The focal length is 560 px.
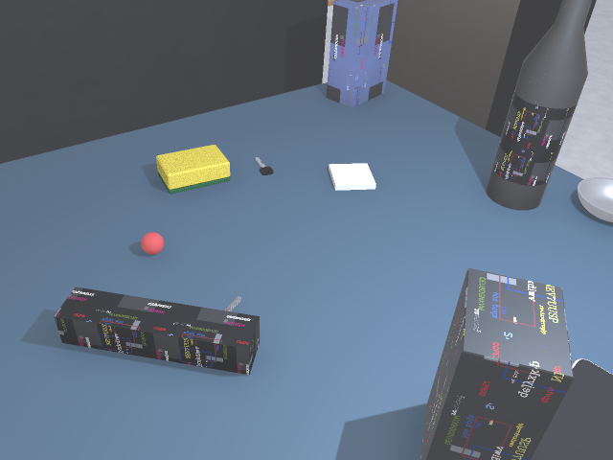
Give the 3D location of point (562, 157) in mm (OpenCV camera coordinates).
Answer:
(1008, -285, 2205)

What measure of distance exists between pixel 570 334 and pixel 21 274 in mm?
591

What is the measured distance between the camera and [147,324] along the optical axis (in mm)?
514

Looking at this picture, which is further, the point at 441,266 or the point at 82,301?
the point at 441,266

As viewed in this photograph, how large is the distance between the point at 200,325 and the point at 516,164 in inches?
18.20

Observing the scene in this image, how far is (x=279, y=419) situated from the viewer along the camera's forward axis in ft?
1.595

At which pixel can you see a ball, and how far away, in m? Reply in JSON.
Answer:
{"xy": [152, 242], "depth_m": 0.635}

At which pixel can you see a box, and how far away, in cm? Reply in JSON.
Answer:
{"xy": [359, 50], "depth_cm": 93.7}

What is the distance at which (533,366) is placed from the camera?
1.108 ft

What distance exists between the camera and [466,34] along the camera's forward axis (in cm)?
171.9

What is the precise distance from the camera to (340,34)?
37.16 inches

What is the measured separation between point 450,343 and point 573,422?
168 millimetres

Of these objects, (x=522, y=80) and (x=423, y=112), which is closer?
(x=522, y=80)

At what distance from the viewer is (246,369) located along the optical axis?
0.516 meters

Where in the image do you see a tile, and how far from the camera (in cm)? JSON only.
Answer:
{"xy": [351, 176], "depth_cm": 79.6}

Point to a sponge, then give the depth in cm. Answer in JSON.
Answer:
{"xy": [192, 169], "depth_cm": 74.8}

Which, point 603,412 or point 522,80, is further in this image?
point 522,80

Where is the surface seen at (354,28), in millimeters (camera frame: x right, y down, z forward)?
(79, -331, 919)

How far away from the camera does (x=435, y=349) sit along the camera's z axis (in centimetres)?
55.9

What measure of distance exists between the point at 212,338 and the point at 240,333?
0.026 m

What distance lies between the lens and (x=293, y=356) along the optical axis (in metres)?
0.543
